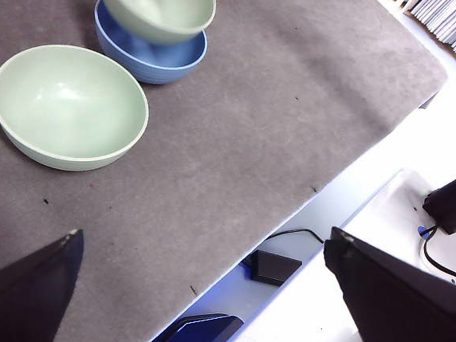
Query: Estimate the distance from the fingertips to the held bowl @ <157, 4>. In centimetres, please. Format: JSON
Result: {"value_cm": 42.9}
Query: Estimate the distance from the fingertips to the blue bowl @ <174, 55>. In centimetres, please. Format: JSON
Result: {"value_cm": 40.0}
